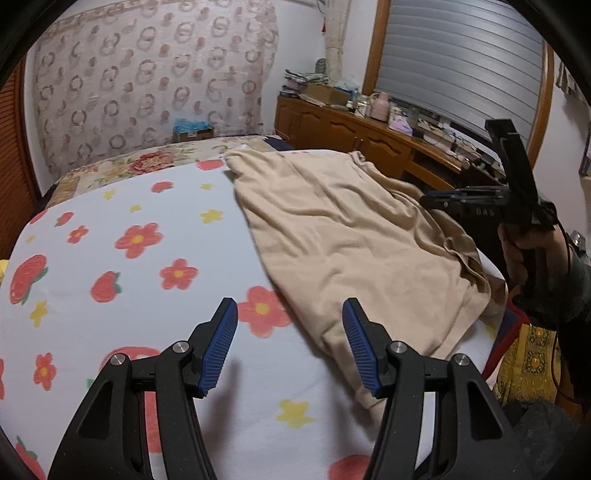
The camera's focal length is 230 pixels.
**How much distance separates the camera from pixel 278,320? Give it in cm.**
16.3 cm

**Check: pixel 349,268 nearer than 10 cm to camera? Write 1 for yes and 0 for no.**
0

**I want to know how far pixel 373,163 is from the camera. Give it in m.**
1.304 m

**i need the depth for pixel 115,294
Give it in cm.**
15.1 cm

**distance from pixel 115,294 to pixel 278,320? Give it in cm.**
14.2 cm

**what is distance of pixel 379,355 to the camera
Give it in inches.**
2.8 in

